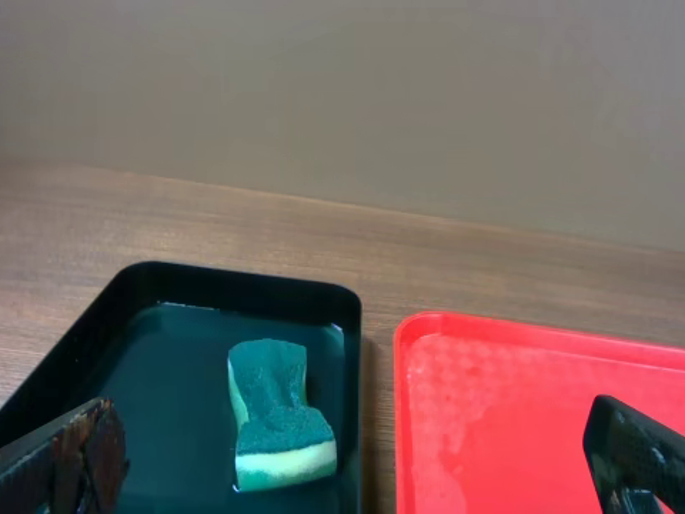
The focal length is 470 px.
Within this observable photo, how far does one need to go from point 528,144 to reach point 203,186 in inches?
16.53

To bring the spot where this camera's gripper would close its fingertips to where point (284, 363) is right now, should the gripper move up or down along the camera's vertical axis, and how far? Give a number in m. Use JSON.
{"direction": "down", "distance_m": 0.036}

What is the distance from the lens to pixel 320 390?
32.7 centimetres

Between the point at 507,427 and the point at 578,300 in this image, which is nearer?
the point at 507,427

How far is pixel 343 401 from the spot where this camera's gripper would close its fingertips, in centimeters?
23.5

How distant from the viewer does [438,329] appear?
395 millimetres

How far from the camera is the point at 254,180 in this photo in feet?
2.032

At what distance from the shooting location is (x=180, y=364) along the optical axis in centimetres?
33.2

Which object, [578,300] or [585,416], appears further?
[578,300]

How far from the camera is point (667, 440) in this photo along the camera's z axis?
0.072 m

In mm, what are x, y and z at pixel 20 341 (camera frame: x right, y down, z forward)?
(-229, 61, 334)

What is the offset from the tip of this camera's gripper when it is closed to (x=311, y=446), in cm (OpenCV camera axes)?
(-1.8, 6.9, 15.7)

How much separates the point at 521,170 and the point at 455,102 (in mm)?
126

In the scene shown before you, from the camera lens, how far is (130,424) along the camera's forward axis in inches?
11.22

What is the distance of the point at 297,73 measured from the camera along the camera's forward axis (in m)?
0.547

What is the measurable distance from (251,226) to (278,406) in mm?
295

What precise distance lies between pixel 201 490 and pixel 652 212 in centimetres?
63.4

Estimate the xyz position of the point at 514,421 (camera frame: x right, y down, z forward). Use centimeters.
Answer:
(12.2, 11.6, 32.2)

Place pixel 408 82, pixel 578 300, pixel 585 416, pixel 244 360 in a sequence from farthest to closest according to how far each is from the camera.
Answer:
pixel 408 82
pixel 578 300
pixel 585 416
pixel 244 360

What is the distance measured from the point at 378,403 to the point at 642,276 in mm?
416

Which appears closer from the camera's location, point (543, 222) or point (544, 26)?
point (544, 26)

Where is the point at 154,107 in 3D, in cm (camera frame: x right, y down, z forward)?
(-23.2, -18.5, 57.9)

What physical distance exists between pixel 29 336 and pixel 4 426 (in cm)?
12.1

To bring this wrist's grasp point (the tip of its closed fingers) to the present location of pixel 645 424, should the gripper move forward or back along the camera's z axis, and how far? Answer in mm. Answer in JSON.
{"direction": "back", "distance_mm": 18}

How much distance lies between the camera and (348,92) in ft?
1.820

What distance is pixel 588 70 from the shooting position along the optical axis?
52.4cm

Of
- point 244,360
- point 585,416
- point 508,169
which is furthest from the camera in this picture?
point 508,169
